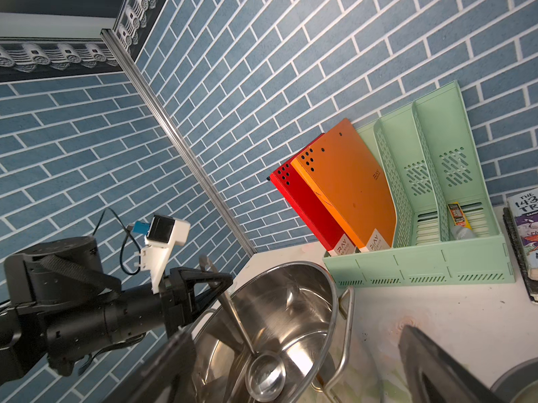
side shift to align with the long slim grey-steel spoon at pixel (x=235, y=314): left by 10 cm
the long slim grey-steel spoon at pixel (x=235, y=314) depth along approach from the jaw tips: 21 cm
